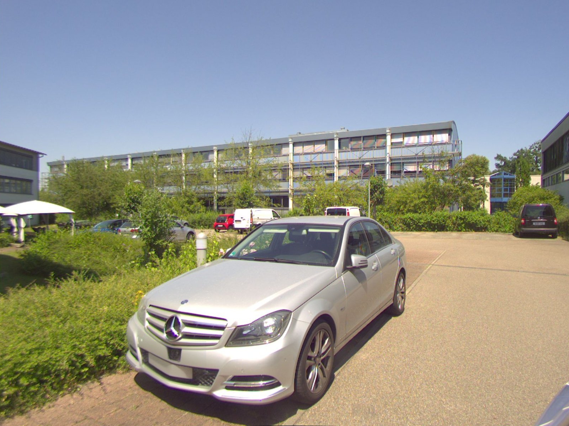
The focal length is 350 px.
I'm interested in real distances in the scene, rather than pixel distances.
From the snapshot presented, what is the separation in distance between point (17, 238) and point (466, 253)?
27.6 meters

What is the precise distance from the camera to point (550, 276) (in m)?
8.01

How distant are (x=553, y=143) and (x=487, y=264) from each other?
37166 mm

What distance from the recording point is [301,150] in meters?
43.1

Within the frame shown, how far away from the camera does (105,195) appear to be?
44.4m

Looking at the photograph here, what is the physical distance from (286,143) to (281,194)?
6.14 meters

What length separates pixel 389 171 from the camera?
37238mm

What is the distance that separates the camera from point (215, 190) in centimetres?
4629

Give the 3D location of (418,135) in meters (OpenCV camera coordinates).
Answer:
(13.99, -7.78, 36.40)

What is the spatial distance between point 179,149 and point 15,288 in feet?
134

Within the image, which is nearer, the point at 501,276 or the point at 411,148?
the point at 501,276

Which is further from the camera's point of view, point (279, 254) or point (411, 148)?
point (411, 148)

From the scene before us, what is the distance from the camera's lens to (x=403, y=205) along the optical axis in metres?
26.6

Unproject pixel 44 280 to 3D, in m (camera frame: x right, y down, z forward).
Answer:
(-10.06, 2.71, 15.17)

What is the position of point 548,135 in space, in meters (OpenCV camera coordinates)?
(29.82, -8.43, 38.85)

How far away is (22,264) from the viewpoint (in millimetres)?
16178

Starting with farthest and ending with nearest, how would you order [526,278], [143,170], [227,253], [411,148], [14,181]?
[14,181] → [143,170] → [411,148] → [526,278] → [227,253]

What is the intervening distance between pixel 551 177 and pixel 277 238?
44538mm

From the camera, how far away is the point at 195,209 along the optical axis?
129 feet

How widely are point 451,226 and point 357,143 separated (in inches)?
790

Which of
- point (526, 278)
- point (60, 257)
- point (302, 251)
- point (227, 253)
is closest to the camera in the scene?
point (227, 253)

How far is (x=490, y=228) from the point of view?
2349 centimetres

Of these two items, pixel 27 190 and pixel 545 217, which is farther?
pixel 27 190
